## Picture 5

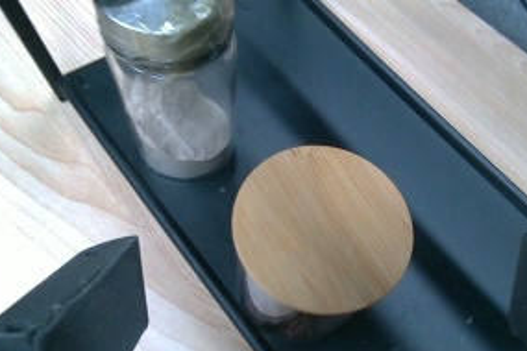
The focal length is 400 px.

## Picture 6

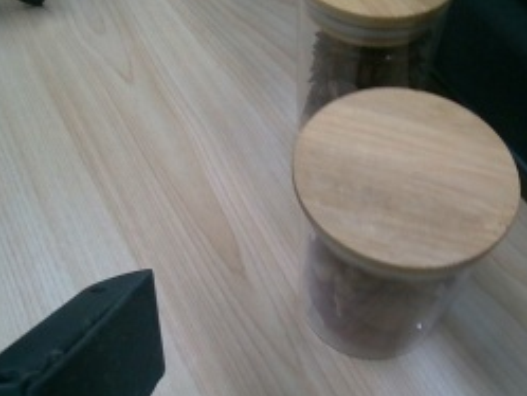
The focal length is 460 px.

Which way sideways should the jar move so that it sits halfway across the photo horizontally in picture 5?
right
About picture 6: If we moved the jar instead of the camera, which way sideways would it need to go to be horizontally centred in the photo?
left
